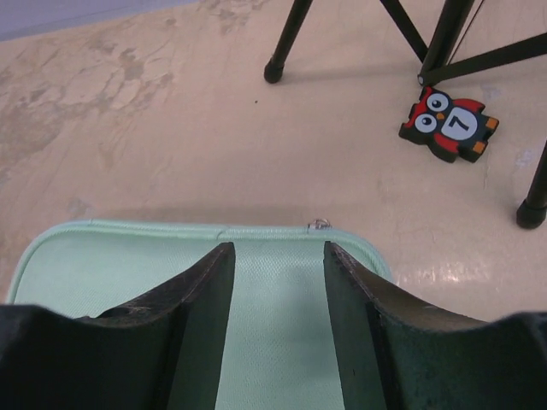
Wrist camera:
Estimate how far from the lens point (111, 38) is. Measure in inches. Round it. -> Around 16 inches
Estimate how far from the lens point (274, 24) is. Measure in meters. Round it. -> Around 0.37 meters
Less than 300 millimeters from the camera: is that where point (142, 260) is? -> Yes
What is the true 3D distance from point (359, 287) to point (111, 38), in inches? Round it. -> Around 18 inches
